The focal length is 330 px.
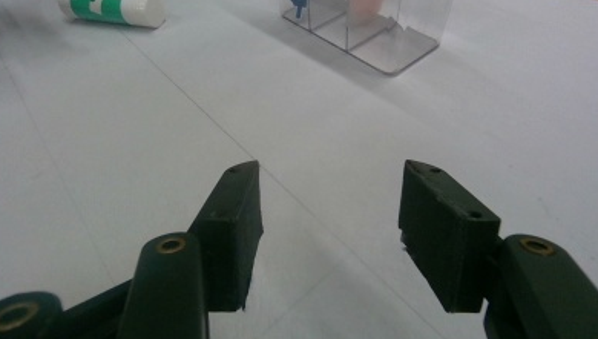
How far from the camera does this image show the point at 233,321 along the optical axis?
142 millimetres

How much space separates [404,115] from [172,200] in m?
0.14

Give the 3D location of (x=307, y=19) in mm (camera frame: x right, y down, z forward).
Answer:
(7, -119, 262)

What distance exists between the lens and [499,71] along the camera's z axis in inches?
8.79

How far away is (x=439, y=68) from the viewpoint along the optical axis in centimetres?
23.0

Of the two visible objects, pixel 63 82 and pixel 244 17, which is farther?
pixel 244 17

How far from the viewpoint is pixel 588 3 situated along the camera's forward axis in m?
0.27

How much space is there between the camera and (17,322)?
0.169ft

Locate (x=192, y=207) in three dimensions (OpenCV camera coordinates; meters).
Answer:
(-0.057, 0.020, 0.178)

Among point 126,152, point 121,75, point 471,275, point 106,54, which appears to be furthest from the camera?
point 106,54

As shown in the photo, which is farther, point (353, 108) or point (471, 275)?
point (353, 108)

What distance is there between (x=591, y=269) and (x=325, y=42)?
0.21 metres

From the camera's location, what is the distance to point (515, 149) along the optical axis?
183 millimetres

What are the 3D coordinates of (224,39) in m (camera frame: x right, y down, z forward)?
(-0.062, -0.108, 0.276)

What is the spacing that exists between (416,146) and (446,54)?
0.311 feet

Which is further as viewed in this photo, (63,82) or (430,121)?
(63,82)

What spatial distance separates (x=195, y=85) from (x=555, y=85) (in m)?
0.24

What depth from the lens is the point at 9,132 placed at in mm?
226

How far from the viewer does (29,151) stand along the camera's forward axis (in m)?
0.21

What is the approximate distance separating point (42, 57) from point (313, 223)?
11.04 inches

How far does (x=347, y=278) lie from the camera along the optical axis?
148 mm

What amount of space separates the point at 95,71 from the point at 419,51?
0.25m

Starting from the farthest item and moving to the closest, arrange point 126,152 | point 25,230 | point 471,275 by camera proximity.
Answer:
1. point 126,152
2. point 25,230
3. point 471,275
